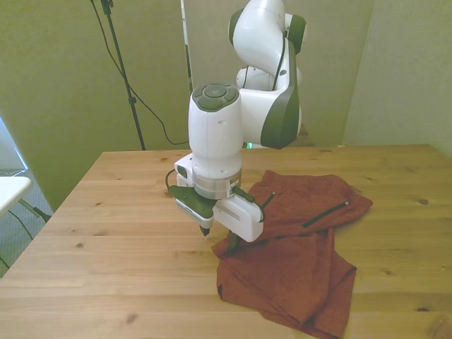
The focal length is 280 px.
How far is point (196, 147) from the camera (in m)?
0.429
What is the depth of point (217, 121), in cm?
39.3
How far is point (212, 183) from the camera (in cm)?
45.9
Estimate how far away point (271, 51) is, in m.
0.560
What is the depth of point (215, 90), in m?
0.410
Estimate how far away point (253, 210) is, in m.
0.468
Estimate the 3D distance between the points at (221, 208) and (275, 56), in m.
0.317
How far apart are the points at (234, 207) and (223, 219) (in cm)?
5.6
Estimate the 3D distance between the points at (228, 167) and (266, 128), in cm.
9.1
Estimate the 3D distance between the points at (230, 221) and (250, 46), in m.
0.361
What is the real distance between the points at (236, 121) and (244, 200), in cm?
14.2
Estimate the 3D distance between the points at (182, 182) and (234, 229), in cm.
14.7
